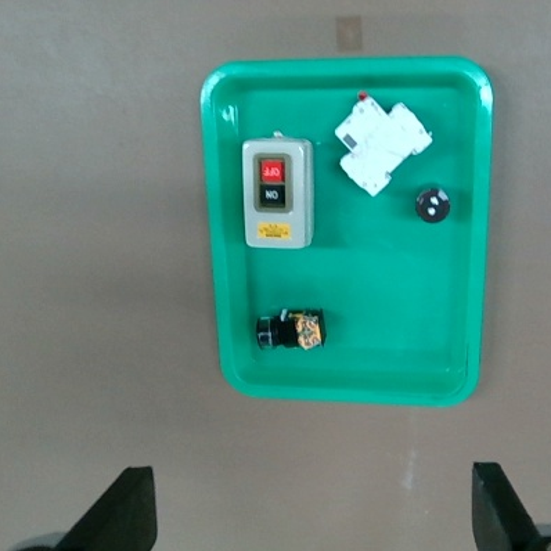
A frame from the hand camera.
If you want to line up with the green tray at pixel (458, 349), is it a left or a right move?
right
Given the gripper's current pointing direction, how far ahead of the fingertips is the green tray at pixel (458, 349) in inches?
approximately 14.8 inches
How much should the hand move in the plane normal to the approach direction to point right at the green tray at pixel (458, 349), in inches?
4.7 inches right; 1.9 inches down
